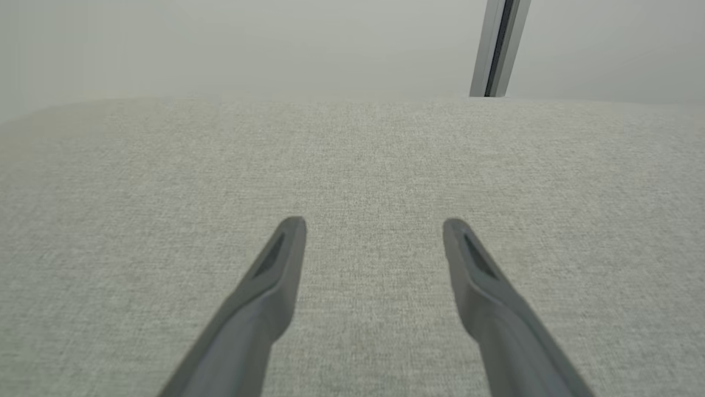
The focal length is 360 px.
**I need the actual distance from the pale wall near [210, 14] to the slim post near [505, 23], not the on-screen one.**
about 49.1 centimeters

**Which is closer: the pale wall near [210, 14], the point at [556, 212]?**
the point at [556, 212]

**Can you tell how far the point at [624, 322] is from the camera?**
about 14.6 centimeters

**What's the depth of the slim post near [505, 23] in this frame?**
about 61.2 centimeters

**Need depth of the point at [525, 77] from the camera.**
about 64.3 centimeters

